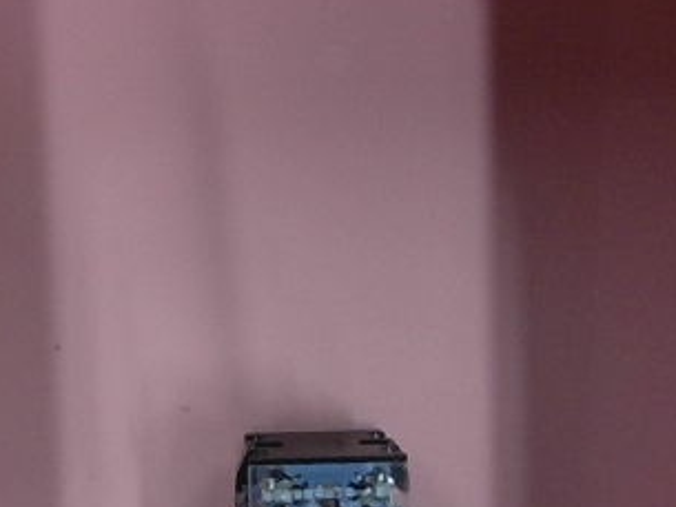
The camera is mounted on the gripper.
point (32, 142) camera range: 22.2 centimeters
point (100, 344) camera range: 22.6 centimeters
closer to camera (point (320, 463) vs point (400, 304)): point (320, 463)
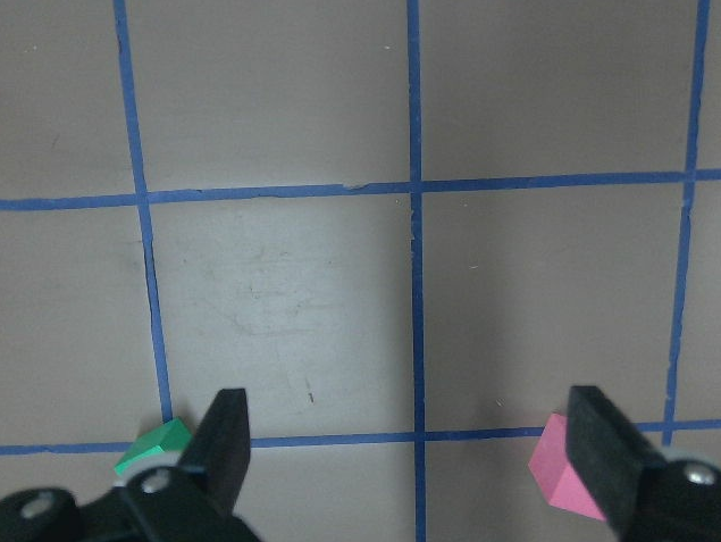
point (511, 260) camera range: 47.0 centimeters
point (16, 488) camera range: 51.8 centimeters
